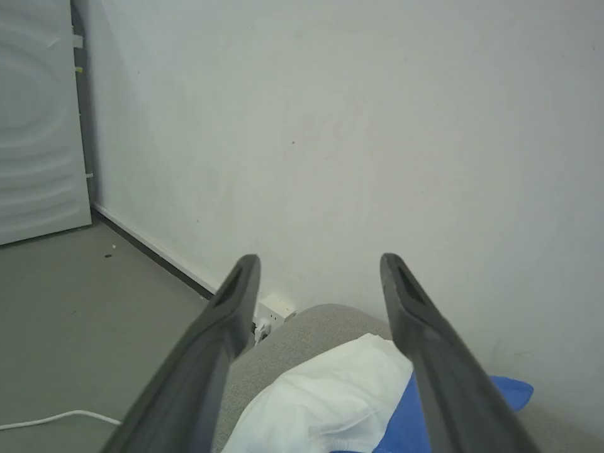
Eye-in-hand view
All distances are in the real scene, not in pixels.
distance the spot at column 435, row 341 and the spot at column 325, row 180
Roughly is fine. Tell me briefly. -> Somewhere around 590 mm.
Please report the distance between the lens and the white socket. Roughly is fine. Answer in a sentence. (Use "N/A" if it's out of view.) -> I'd say 836 mm.
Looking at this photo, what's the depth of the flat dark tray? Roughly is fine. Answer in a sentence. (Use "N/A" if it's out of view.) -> N/A
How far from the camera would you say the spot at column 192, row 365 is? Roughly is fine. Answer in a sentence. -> It's 68 mm away.
